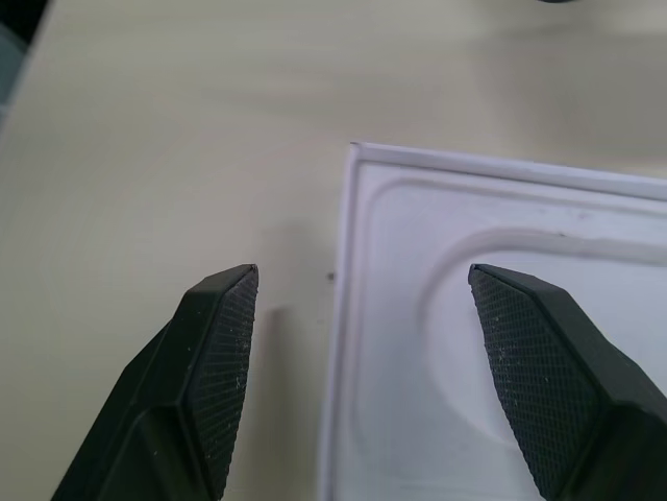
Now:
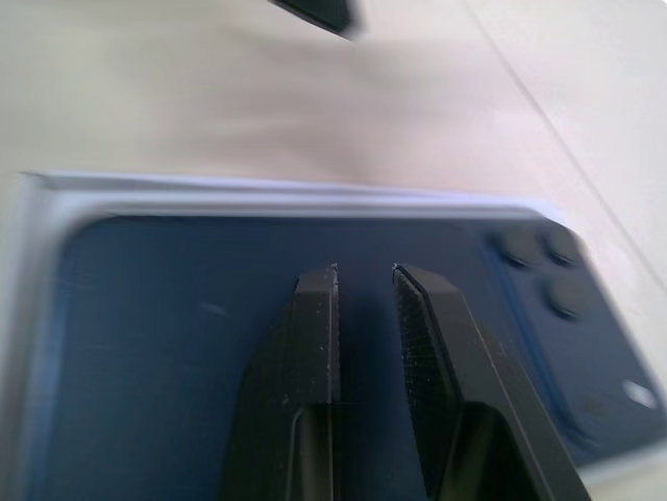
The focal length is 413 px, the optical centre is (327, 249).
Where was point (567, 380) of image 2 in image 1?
out of view
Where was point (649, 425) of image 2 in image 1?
out of view
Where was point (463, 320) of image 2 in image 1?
on the gripper
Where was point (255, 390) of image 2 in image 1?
on the gripper
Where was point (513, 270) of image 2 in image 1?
out of view
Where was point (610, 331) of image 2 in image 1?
out of view
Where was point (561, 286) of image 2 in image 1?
out of view
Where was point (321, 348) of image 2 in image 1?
on the gripper
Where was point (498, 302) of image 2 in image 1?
out of view
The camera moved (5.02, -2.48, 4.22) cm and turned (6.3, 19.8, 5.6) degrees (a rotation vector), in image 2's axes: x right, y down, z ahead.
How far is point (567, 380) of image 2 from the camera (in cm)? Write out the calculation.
In image 1: out of view, so can't triangulate
Depth ≈ 11.6 cm
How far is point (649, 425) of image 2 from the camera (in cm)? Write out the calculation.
In image 1: out of view, so can't triangulate
Depth ≈ 11.6 cm
